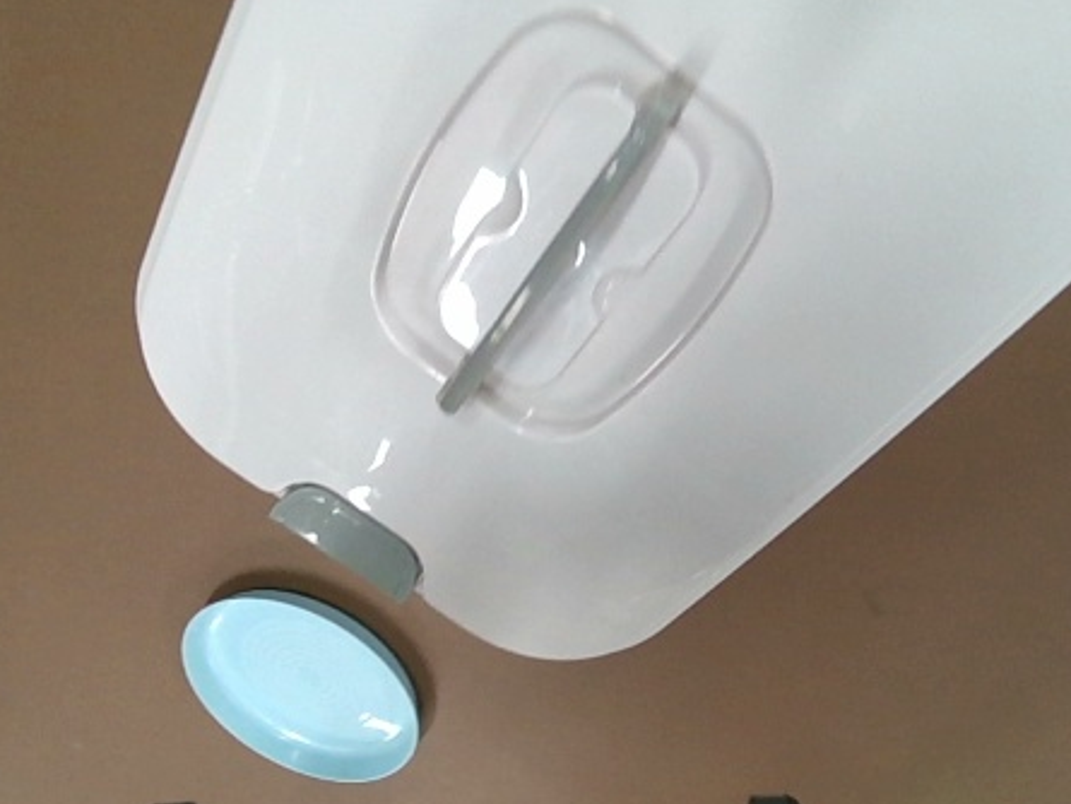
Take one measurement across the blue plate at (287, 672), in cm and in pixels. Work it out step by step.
Real span: about 18.9 cm
Opposite edges: (187, 626), (418, 741)
Apparent span = sqrt((418 - 187)^2 + (741 - 626)^2) = 258 px
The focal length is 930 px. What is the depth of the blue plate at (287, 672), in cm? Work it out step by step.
Depth = focal length * real span / apparent span = 930 * 18.9 / 258 = 68.1 cm
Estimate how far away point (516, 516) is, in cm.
35.1
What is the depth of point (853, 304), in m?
0.273
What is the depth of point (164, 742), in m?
0.807
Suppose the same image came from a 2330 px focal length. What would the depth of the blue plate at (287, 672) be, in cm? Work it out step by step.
Depth = focal length * real span / apparent span = 2330 * 18.9 / 258 = 170.7 cm
